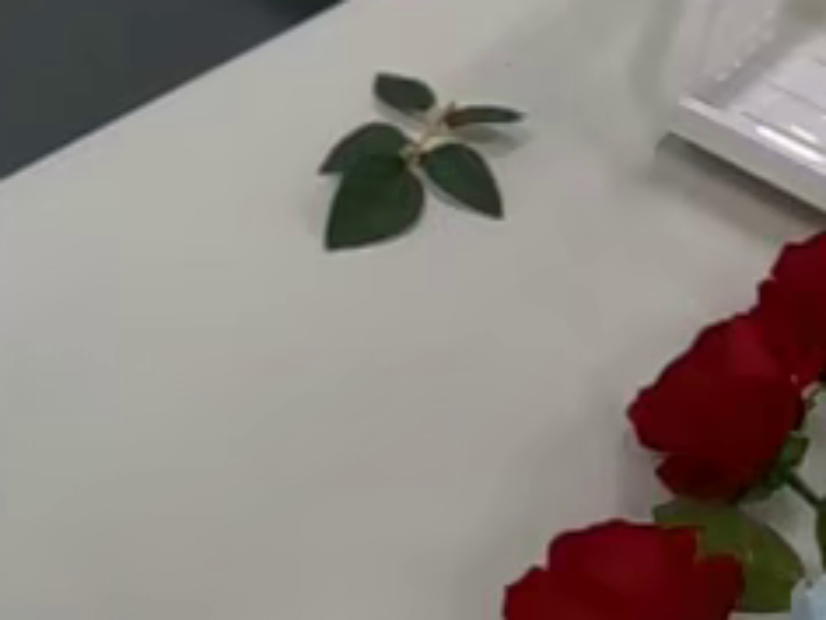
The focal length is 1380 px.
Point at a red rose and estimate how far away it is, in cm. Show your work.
Pixel: (729, 404)
Edges: (662, 475), (778, 359)
Apparent span = sqrt((778 - 662)**2 + (475 - 359)**2) = 164 px
Real span ~ 7.2 cm
Distance = focal length * real span / apparent span = 1380 * 7.2 / 164 = 60.6 cm
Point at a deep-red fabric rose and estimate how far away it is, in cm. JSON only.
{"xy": [596, 614], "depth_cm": 46.2}
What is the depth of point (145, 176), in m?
0.673
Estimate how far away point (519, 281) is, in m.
0.689
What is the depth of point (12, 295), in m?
0.592
